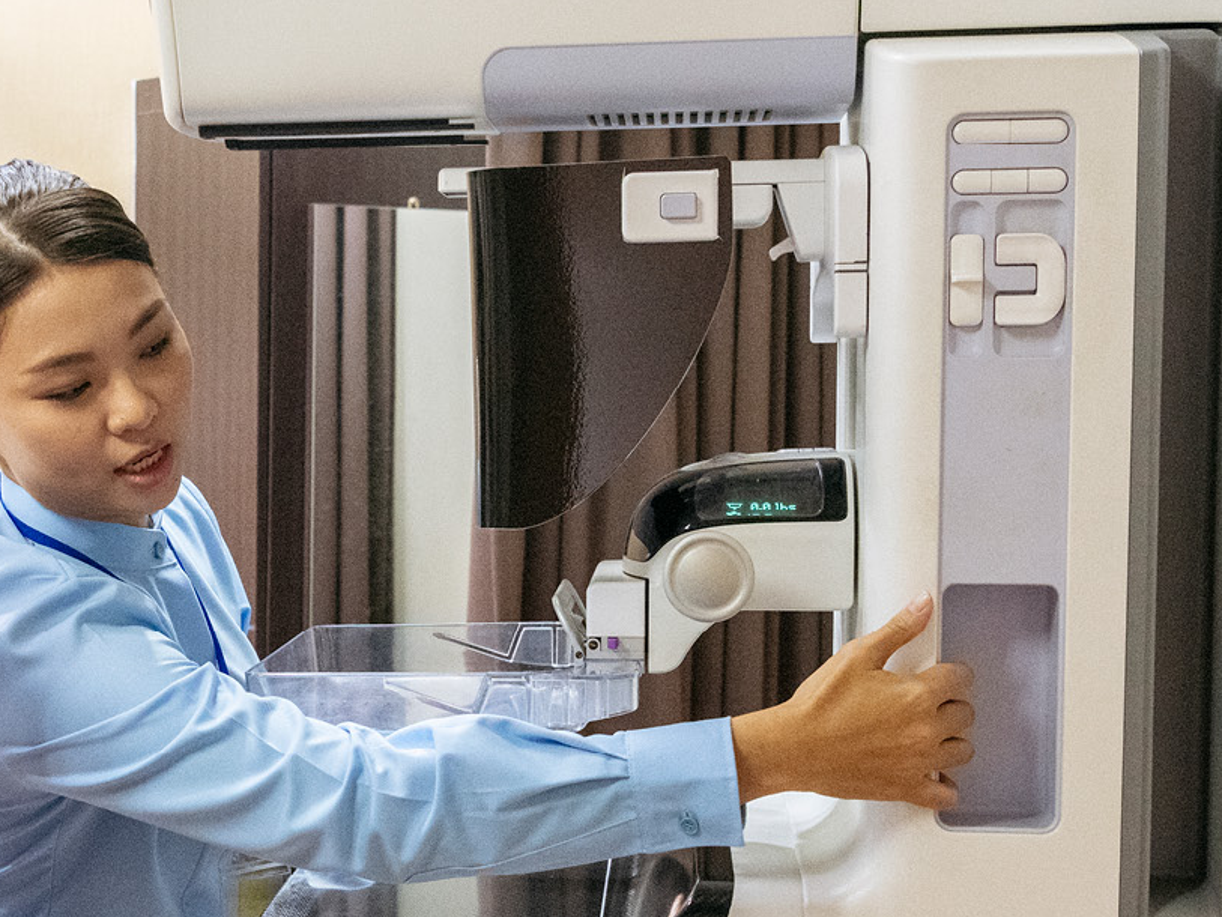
<question>Work out how far the clear plastic compression plate is from the camera's viewpoint. I need it in m.</question>
<answer>~1.86 m.</answer>
<question>From this vantage point, how far off is the white machine housing at (908,38)? I need it in m.</question>
<answer>~1.46 m.</answer>
